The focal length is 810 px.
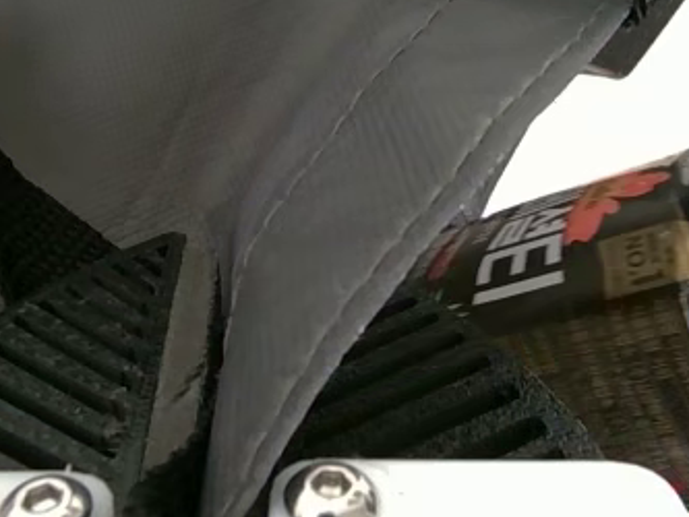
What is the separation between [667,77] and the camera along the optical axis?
0.458 m

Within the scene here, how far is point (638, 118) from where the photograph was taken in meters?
0.442

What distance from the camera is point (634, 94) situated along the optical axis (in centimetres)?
44.4

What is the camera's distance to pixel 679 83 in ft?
1.518

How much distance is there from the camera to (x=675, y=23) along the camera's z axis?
47.1 centimetres
